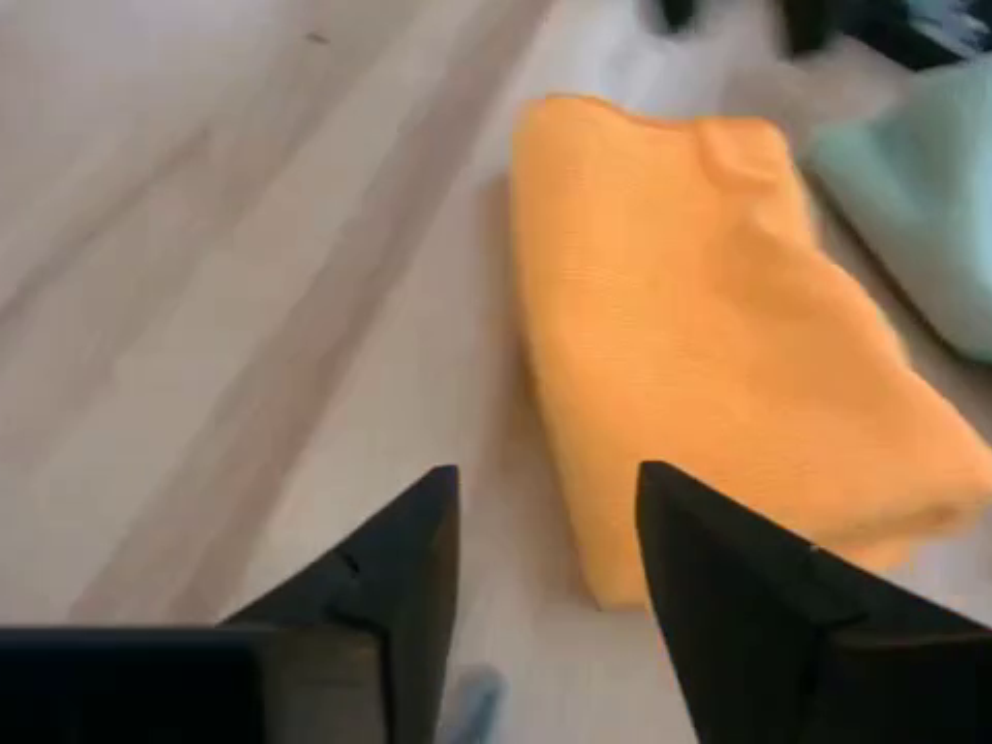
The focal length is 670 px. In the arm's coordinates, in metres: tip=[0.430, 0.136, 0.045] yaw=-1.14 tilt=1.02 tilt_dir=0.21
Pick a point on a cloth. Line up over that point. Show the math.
Cloth: pixel (945, 176)
Going straight down, the gripper lands at: (456, 585)
Gap right in the image: about 0.187 m
Gap up in the image: about 0.170 m
Image right, in the arm's axes = (cos(yaw), sin(yaw)) = (cos(-1.14), sin(-1.14)) = (0.418, -0.909)
Image up, in the arm's axes = (-sin(yaw), cos(yaw)) = (0.909, 0.418)
Move = gap right * image right + gap up * image up = 0.187 * (0.418, -0.909) + 0.170 * (0.909, 0.418) = (0.233, -0.099) m
Goal = tip + move = (0.430, 0.136) + (0.233, -0.099) = (0.663, 0.037) m
Length of the move = sqrt(0.233^2 + (-0.099)^2) = 0.253 m
Lined up before the move (within 0.02 m)? 0.253 >= 0.02, so no
